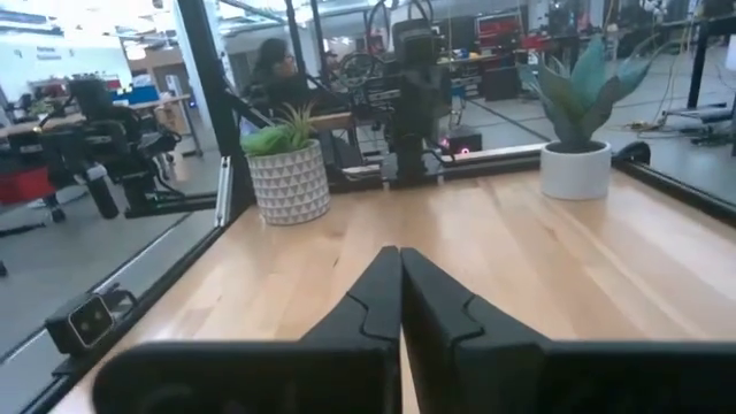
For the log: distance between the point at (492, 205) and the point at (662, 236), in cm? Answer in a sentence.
The actual distance between the point at (492, 205) and the point at (662, 236) is close to 22.3cm.
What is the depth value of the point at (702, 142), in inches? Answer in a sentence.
Looking through the camera, the point at (702, 142) is about 123.7in away.
